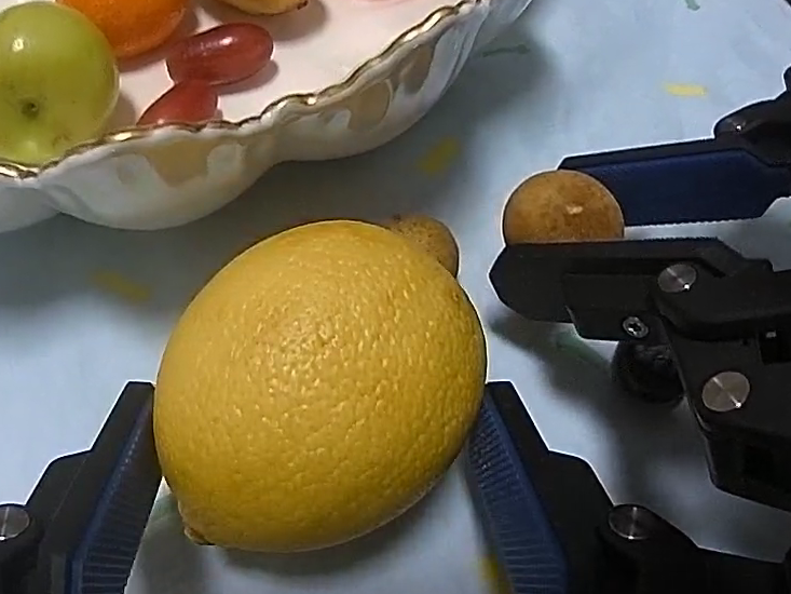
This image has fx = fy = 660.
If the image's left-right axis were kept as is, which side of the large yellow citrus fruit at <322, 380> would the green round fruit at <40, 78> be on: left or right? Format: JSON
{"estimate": "left"}
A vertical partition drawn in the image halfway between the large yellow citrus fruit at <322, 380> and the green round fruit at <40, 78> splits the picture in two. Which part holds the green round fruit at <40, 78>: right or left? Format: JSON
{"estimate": "left"}
